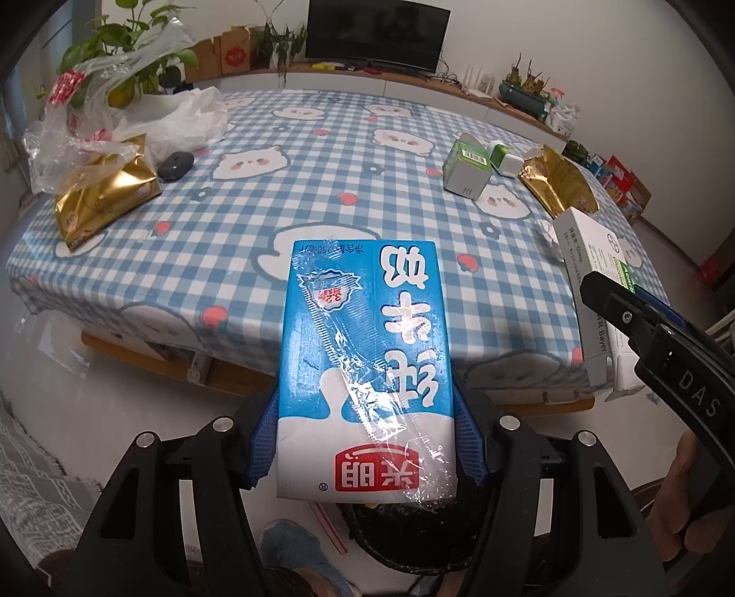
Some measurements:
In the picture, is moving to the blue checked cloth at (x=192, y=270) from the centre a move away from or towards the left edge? Towards.
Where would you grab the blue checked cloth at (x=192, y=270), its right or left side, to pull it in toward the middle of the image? Right.
